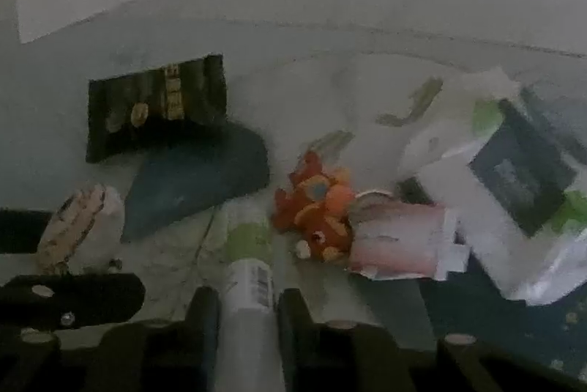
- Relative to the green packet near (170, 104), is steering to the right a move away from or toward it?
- Away from
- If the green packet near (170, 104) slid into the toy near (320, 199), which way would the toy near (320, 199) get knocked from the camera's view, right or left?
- Right
